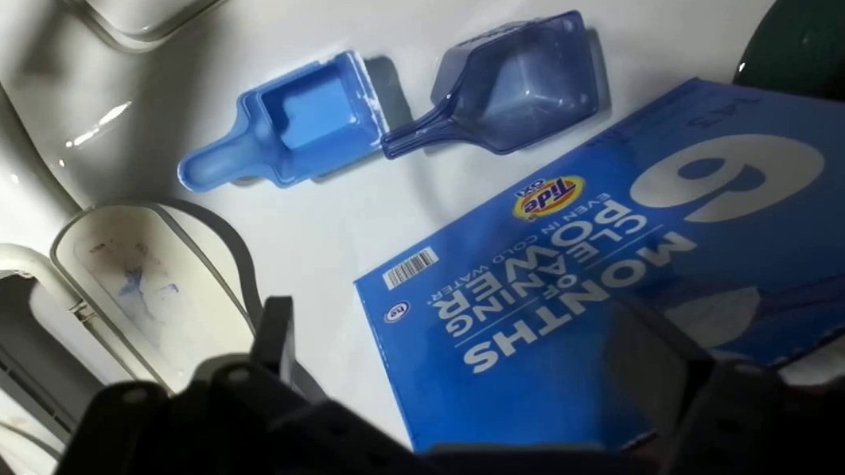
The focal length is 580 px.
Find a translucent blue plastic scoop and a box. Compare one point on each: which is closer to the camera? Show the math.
Translucent blue plastic scoop: pixel (515, 91), depth: about 40.5 cm
Box: pixel (680, 216), depth: about 29.4 cm
Compare the depths: 29.4 < 40.5
Closer: box
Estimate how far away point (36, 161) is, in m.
0.38
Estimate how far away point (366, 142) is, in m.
0.37
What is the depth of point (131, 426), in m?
0.10
